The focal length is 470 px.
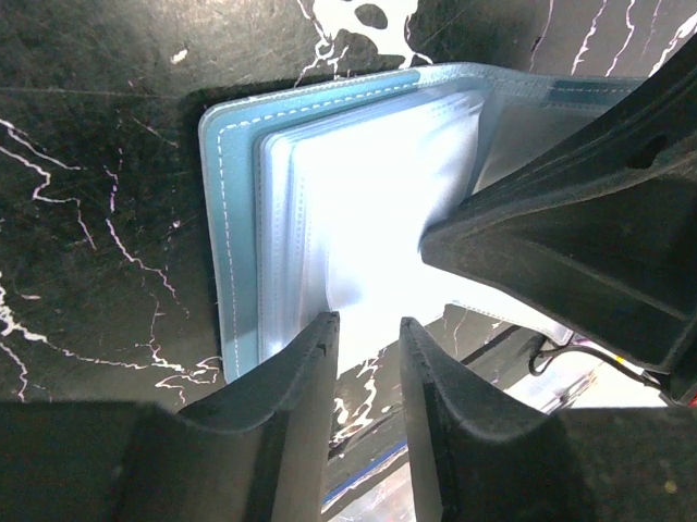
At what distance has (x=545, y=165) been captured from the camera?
125mm

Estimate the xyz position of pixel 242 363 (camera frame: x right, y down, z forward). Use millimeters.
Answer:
(-35, 34, 159)

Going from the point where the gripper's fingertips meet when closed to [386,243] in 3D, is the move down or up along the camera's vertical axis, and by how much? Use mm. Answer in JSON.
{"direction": "up", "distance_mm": 25}

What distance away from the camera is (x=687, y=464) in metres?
0.030

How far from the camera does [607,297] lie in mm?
130

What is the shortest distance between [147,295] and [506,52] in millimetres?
121

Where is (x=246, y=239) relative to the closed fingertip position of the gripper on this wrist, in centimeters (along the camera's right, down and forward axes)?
(-3.1, -2.5, -2.7)

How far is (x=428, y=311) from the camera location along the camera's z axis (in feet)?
0.606

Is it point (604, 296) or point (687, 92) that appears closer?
point (687, 92)

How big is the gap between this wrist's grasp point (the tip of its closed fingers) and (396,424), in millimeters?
214

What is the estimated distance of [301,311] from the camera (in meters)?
0.142

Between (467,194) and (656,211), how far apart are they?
55 millimetres

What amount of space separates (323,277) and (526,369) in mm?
375

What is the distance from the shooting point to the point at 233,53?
0.093m

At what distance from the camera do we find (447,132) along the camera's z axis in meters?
0.127

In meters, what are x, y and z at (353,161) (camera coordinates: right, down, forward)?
(0.001, -0.025, 0.117)

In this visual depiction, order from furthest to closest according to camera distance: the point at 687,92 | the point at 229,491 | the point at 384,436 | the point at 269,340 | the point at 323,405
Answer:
the point at 384,436
the point at 269,340
the point at 323,405
the point at 687,92
the point at 229,491

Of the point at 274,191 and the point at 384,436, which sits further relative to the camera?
the point at 384,436

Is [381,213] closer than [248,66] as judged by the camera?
No

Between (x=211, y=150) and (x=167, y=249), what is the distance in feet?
0.097

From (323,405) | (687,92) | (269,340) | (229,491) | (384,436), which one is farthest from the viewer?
(384,436)

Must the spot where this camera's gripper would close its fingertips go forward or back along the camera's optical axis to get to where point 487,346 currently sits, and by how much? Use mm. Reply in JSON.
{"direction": "forward", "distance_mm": 183}

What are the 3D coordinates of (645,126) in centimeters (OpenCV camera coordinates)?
(6.6, -3.0, 10.1)

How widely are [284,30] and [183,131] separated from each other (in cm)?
2.9

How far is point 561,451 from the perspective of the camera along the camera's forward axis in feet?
0.106

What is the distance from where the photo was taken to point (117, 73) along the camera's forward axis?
84 mm

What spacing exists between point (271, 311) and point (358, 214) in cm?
3.9
